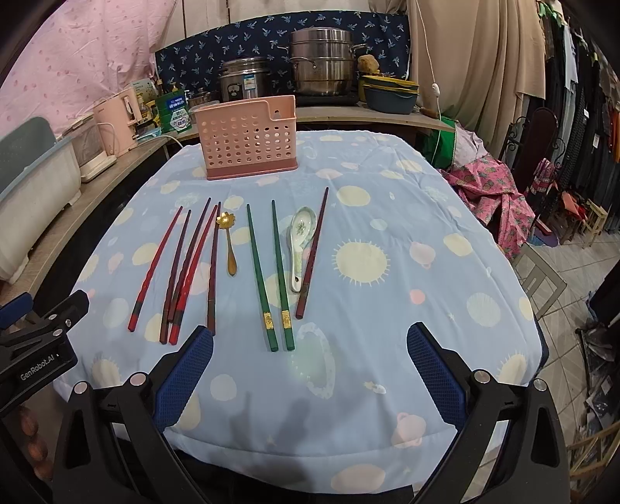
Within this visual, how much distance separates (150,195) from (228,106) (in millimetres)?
250

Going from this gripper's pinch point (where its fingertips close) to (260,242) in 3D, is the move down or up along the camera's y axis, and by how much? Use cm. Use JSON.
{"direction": "up", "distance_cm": 6.0}

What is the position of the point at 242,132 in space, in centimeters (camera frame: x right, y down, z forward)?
(-12.4, -23.2, 37.7)

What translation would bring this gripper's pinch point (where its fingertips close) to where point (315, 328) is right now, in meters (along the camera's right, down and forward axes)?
(0.003, 0.027, 0.091)

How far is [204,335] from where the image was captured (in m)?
0.10

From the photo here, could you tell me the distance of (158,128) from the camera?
2.457 ft

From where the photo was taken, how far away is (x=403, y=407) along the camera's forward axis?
0.16 metres

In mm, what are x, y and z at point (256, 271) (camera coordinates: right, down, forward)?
(-62, 12, 268)

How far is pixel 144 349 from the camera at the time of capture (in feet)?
0.65

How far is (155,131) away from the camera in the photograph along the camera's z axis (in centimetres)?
72.9

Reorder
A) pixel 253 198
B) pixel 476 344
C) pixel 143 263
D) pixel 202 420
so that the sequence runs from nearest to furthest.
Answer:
pixel 202 420, pixel 476 344, pixel 143 263, pixel 253 198

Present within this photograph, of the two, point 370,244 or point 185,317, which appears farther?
point 370,244

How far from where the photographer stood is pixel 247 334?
216mm

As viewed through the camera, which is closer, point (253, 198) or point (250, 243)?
point (250, 243)

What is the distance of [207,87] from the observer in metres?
1.04

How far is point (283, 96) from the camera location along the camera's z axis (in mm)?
391

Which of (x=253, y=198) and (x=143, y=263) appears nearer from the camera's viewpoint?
(x=143, y=263)

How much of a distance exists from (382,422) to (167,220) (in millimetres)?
408

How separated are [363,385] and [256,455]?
0.11 meters

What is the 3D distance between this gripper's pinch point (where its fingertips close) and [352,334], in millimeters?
98

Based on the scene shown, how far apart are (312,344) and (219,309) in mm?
104

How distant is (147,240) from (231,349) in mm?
249

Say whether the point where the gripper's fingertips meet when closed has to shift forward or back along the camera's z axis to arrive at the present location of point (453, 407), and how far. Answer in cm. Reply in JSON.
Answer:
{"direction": "back", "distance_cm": 6.8}

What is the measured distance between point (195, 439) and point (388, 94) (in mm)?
1038

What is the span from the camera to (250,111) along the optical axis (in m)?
0.35

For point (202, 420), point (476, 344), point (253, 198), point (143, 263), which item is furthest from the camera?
point (253, 198)

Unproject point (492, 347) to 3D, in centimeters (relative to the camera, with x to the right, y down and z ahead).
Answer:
(19.1, 9.2, 18.9)
